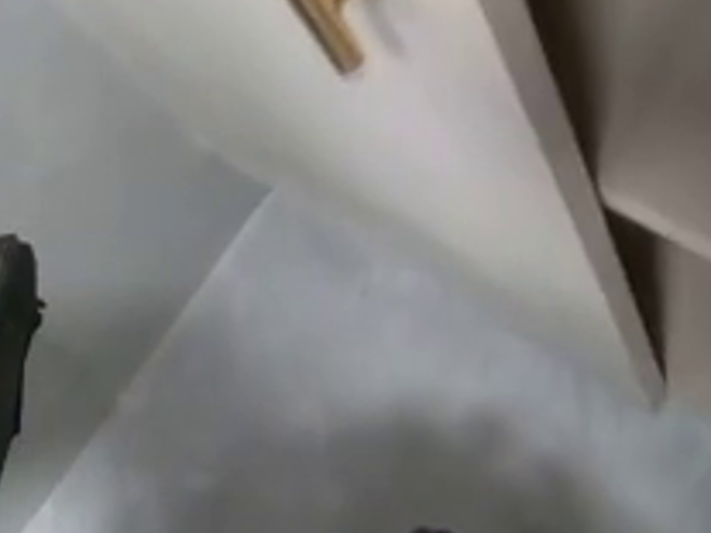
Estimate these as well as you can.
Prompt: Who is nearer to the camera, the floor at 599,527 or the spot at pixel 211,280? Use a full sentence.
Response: Checking the floor at 599,527 against the spot at pixel 211,280, the one with less depth is the floor at 599,527.

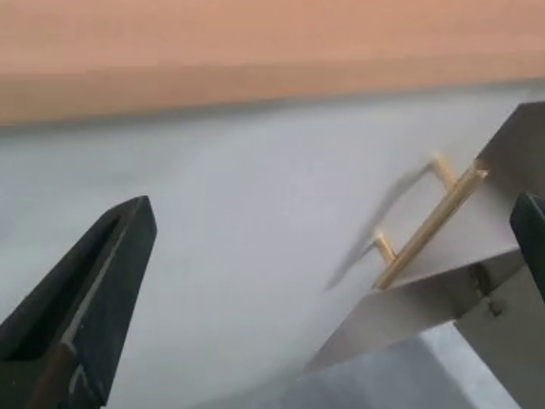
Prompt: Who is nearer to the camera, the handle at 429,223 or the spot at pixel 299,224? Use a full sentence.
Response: Checking the handle at 429,223 against the spot at pixel 299,224, the one with less depth is the spot at pixel 299,224.

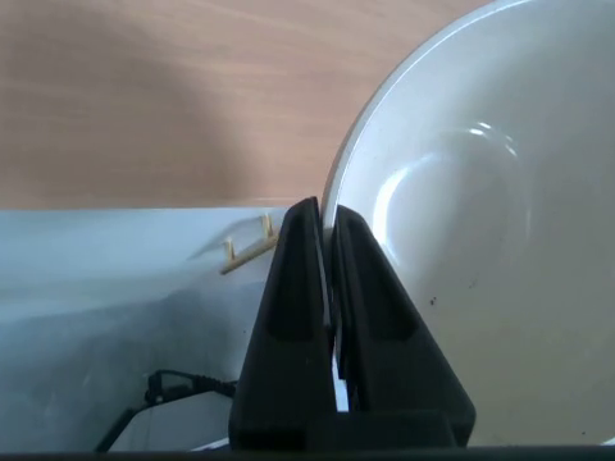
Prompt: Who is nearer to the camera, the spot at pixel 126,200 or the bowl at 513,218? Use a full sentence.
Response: Checking the spot at pixel 126,200 against the bowl at 513,218, the one with less depth is the bowl at 513,218.

